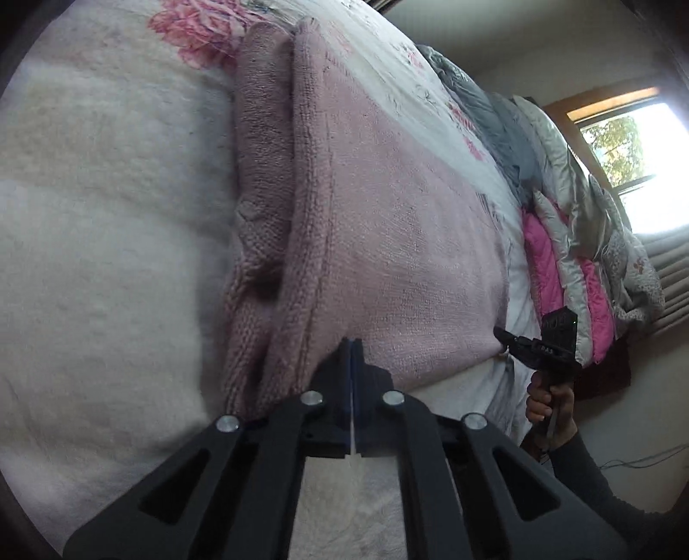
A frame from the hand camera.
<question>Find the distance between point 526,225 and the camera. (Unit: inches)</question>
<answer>about 32 in</answer>
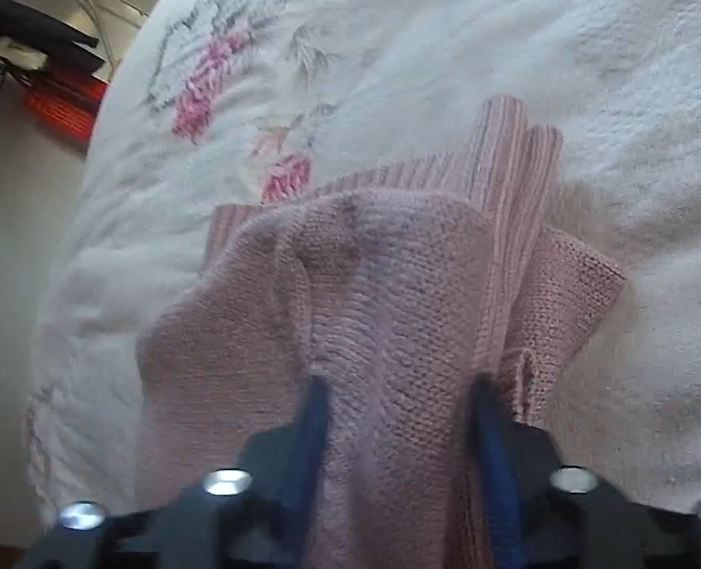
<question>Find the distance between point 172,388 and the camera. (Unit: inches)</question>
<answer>about 8 in</answer>
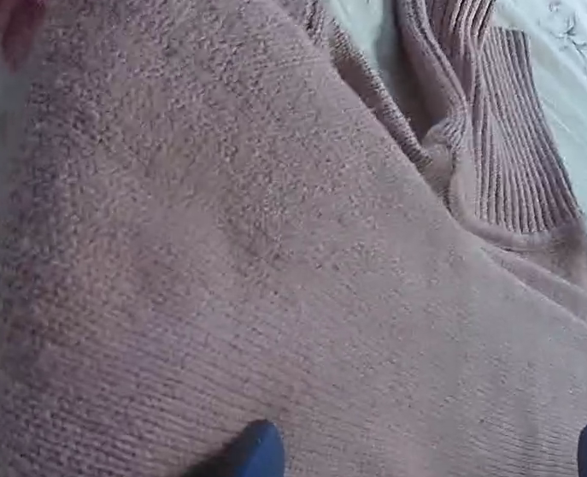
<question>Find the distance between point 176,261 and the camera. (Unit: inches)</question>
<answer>about 4 in</answer>
